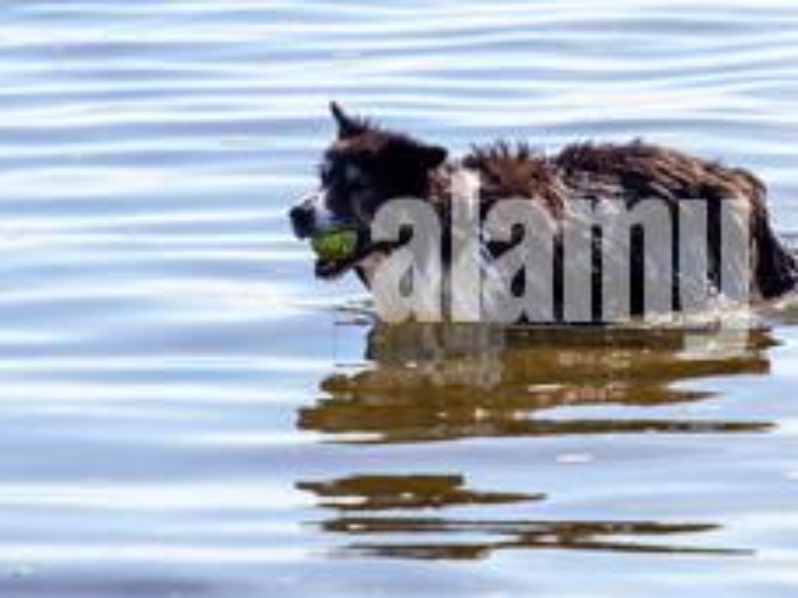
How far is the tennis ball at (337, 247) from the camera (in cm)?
1089.8
